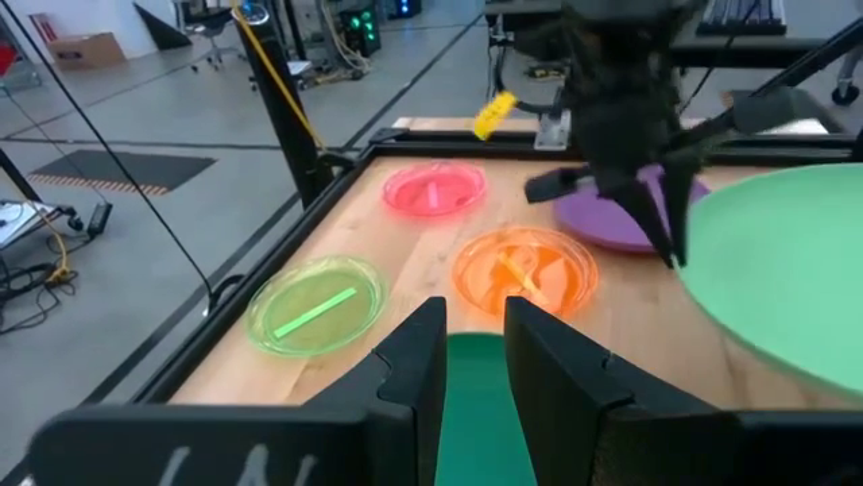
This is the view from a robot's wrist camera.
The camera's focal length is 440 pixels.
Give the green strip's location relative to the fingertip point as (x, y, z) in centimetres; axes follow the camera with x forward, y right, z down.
40.1, -11.1, 3.3

